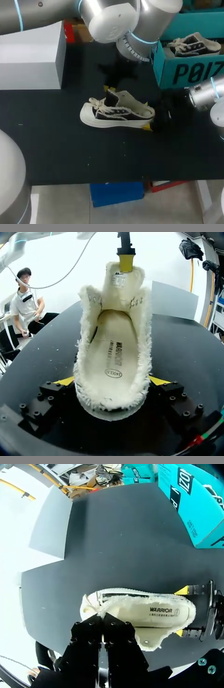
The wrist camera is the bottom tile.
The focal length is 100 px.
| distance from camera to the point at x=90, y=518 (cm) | 29.2 |
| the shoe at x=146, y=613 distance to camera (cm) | 17.9 |
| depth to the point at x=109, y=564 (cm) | 25.5 |
